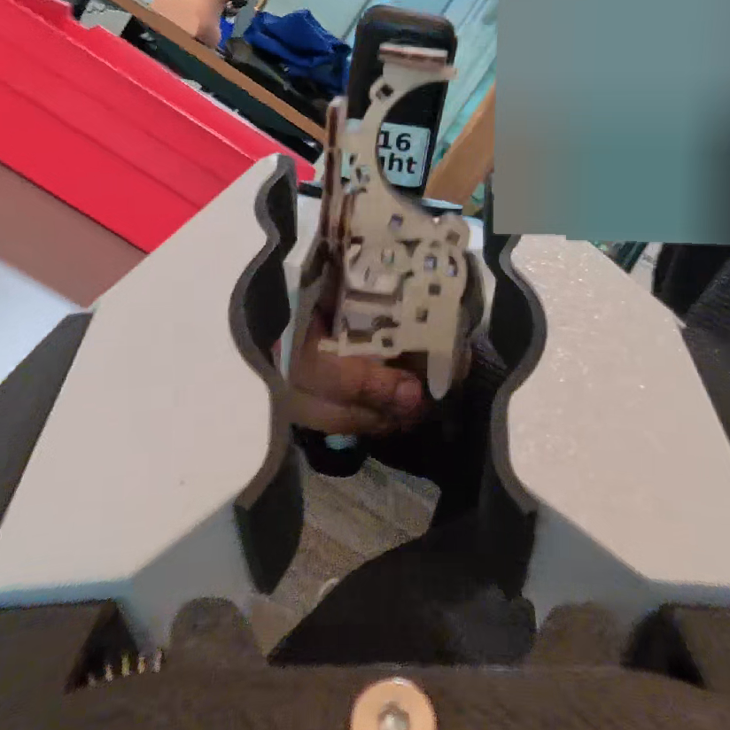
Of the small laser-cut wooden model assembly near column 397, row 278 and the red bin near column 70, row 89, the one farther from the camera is the red bin.
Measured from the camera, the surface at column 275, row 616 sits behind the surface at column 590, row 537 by 8.3 inches.
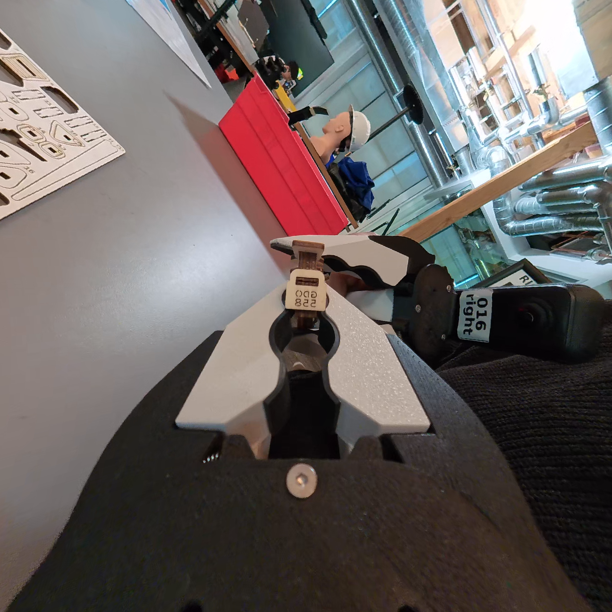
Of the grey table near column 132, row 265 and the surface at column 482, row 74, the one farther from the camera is the surface at column 482, row 74.
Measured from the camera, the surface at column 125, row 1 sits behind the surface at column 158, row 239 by 6.8 inches.
